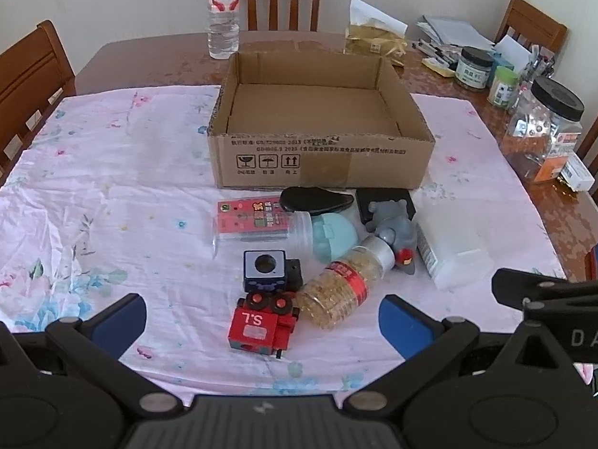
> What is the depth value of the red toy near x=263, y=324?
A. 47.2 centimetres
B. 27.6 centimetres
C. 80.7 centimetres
B.
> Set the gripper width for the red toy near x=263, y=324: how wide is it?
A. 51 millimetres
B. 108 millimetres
A.
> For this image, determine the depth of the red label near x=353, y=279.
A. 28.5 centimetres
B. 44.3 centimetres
A.
